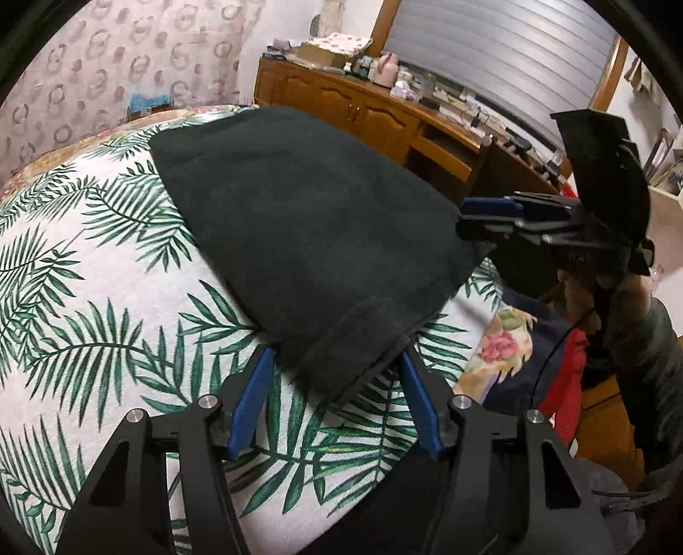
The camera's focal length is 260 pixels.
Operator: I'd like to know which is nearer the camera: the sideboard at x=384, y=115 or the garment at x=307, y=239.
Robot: garment
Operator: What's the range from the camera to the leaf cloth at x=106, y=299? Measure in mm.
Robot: 132
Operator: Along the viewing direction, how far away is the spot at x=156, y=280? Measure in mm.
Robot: 153
